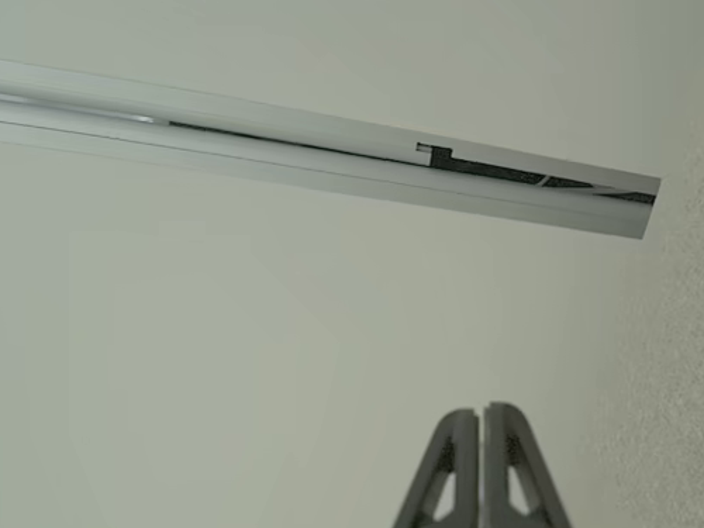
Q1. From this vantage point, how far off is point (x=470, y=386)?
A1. It's about 0.749m away.

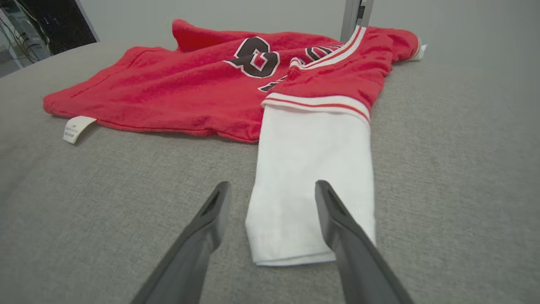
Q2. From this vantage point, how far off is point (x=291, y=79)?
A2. It's about 0.215m away.

